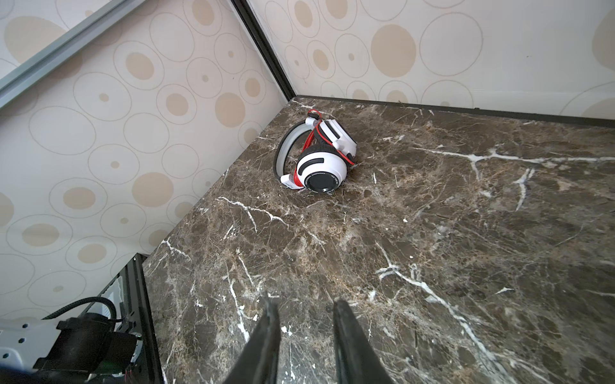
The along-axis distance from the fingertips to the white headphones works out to 324 millimeters.
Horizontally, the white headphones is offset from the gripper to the right.
